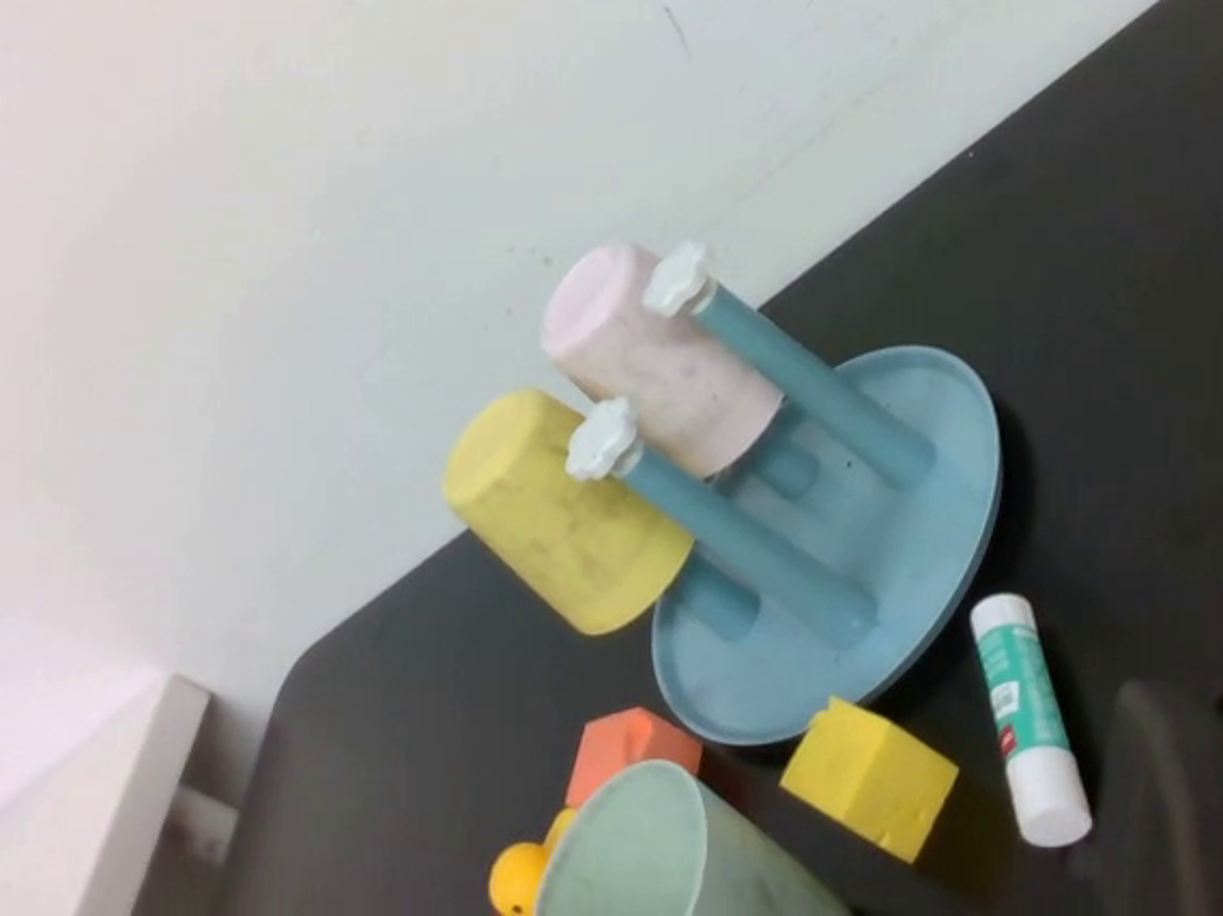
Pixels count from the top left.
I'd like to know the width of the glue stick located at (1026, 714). 0.017 meters
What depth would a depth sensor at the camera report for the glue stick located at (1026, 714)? 0.338 meters
